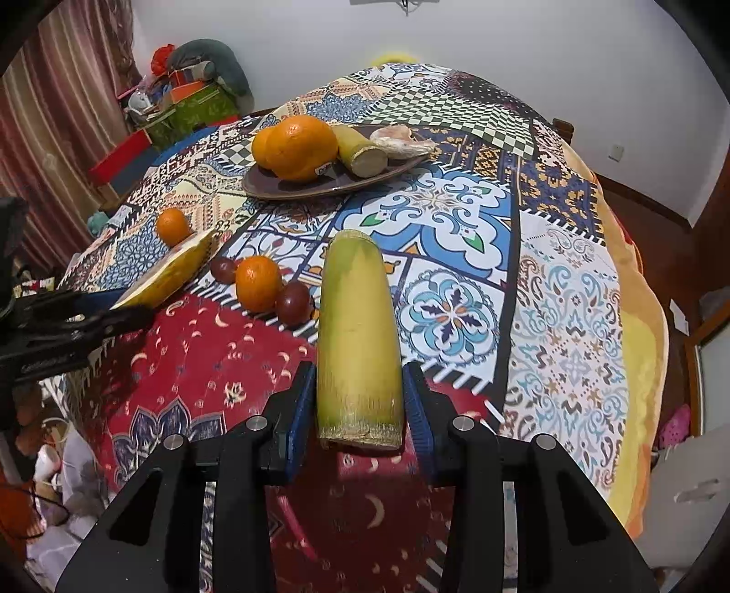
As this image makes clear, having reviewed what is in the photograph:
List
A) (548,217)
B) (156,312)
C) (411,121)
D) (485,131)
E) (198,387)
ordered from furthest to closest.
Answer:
(411,121), (485,131), (548,217), (156,312), (198,387)

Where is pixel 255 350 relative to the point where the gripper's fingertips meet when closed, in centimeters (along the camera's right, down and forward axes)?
(-5.8, -1.0, 2.0)

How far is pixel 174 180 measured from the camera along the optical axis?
0.921 feet

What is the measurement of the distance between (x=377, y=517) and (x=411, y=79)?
0.642 metres

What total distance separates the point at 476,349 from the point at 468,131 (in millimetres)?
302

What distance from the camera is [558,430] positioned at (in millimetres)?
112

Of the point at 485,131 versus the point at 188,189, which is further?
the point at 485,131

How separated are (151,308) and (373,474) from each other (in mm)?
184

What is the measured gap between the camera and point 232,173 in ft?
0.984

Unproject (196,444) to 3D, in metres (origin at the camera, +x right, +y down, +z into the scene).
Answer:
(-0.048, 0.042, 0.067)

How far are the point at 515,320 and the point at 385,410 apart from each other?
0.349 feet

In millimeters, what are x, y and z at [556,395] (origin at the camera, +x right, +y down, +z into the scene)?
(114, 53, 126)

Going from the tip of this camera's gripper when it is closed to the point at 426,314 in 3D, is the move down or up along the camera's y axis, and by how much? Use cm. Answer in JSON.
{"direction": "up", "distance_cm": 3.0}

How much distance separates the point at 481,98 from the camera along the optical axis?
400 millimetres

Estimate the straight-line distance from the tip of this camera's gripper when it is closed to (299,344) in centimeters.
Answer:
4.2

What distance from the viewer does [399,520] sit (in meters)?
0.089

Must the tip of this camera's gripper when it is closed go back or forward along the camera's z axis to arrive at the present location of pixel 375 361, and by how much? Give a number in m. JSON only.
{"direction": "back", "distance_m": 0.024}

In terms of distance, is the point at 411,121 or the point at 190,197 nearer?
the point at 190,197

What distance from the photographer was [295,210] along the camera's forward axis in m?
0.229

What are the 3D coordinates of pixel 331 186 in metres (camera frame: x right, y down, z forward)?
(-0.023, -0.104, 0.239)

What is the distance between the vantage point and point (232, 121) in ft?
2.847

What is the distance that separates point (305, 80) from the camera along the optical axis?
1.180 meters

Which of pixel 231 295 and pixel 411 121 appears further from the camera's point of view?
pixel 411 121

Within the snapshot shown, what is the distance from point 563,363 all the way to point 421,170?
0.654ft

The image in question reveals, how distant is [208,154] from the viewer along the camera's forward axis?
335 mm

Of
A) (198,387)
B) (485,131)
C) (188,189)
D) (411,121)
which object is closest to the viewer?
(198,387)

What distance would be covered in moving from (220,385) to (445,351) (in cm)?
12.0
